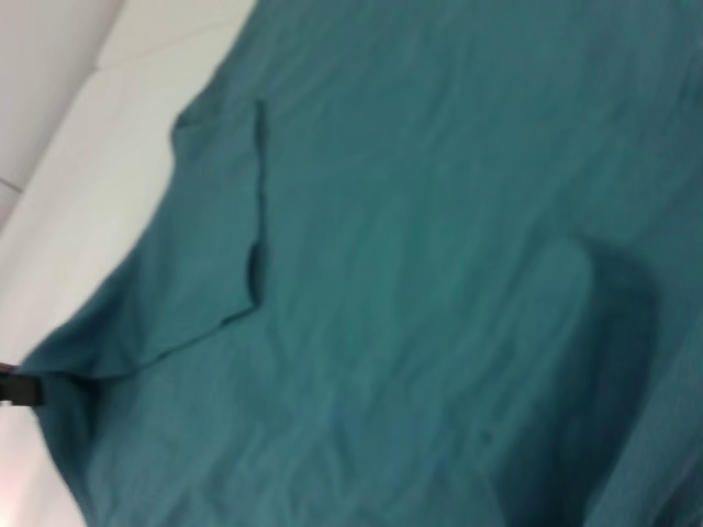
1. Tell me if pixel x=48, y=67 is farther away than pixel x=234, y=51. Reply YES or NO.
YES.
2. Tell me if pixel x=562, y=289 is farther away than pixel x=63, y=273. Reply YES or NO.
NO.
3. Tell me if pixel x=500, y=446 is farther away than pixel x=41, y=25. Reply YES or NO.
NO.
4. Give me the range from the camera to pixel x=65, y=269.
631 millimeters from the camera.
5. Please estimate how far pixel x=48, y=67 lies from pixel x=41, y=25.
It comes to 50 millimeters.
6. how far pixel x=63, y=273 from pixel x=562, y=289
Straight line: 512 millimeters.
